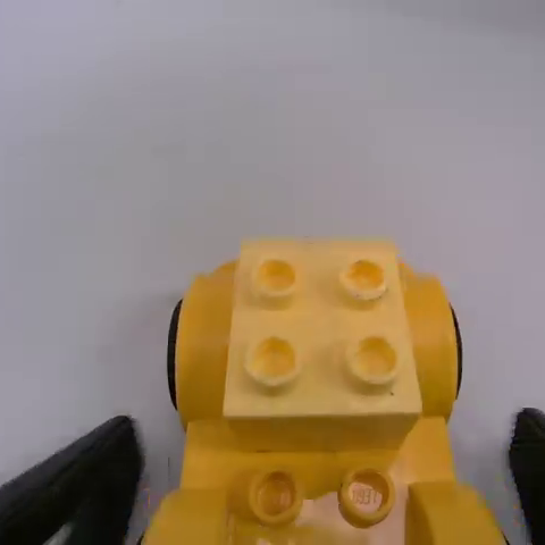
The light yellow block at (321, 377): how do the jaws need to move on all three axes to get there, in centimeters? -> Left: 0.1 cm / up: 2.6 cm / back: 1.2 cm.
